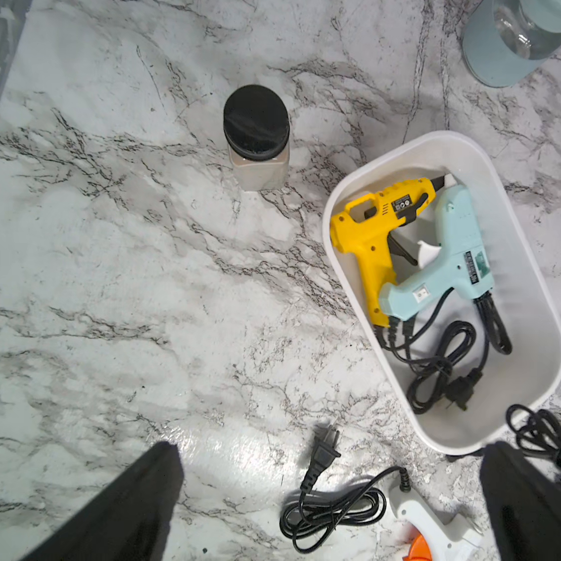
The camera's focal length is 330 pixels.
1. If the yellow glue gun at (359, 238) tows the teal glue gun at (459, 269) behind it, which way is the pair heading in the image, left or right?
left
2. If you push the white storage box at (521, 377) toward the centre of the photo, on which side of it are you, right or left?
right
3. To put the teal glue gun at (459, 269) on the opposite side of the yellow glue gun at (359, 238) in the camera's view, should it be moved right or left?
left
